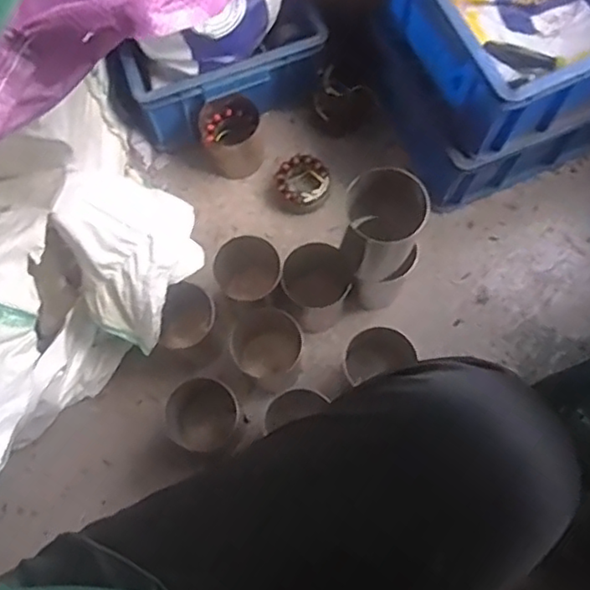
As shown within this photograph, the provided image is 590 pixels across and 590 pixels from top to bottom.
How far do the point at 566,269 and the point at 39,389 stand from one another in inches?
30.08

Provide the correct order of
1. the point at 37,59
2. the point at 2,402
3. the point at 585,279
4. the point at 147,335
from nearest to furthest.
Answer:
1. the point at 37,59
2. the point at 2,402
3. the point at 147,335
4. the point at 585,279

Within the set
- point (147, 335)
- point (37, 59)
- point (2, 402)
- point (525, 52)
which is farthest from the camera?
point (525, 52)

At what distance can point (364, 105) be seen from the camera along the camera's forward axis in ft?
3.227

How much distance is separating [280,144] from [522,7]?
0.397 metres

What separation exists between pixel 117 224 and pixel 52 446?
1.189 ft

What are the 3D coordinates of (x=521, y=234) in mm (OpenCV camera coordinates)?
(346, -92, 972)

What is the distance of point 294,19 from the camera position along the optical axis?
0.917 metres

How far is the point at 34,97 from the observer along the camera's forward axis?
1.292 ft

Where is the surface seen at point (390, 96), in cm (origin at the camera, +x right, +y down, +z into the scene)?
(14.6, -30.5, 97.0)

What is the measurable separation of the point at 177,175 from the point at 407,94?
38.3 centimetres

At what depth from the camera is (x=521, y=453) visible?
0.363 m

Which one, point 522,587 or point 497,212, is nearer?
point 522,587

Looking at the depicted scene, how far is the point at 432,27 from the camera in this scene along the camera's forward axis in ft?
2.688

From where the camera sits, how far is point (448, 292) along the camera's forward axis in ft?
3.111

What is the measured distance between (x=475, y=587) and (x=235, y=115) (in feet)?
2.549

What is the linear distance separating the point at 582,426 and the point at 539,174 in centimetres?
38.8

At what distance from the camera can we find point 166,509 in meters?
0.467

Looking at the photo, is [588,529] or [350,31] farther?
[350,31]

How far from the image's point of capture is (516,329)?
93.6 cm

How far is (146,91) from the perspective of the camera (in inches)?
34.89

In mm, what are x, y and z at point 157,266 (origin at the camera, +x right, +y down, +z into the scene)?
(-168, -35, 746)

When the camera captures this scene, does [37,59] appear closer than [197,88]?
Yes
